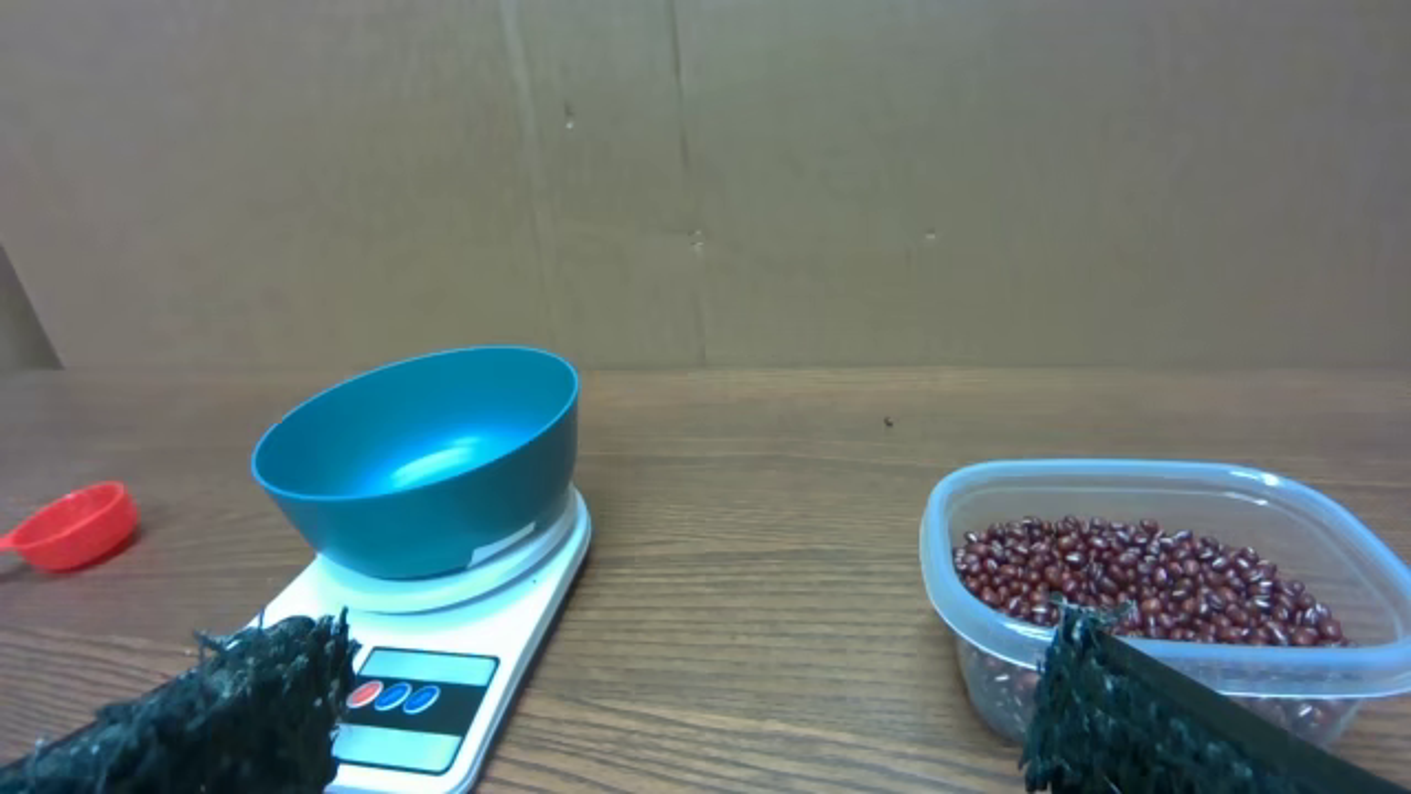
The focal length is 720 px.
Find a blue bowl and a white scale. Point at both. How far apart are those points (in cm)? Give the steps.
Blue bowl: at (433, 508), depth: about 31.5 cm
White scale: at (448, 629), depth: about 34.1 cm
Gap across the image: about 6.2 cm
Depth gap = 34.1 - 31.5 = 2.6 cm
Distance = sqrt(gap across the image^2 + depth gap^2) = sqrt(6.2^2 + 2.6^2) = 6.7 cm
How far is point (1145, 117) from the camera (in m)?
0.495
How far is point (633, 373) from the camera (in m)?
0.659
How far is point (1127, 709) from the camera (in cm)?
7.8
